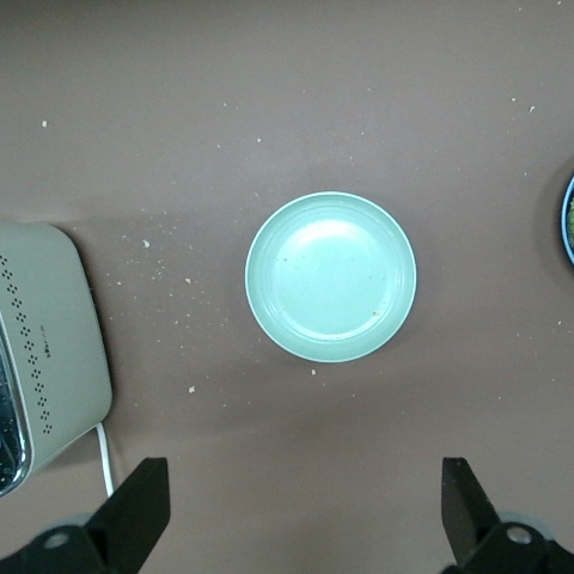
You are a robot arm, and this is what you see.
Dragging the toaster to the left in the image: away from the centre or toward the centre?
away from the centre
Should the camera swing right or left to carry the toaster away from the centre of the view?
right
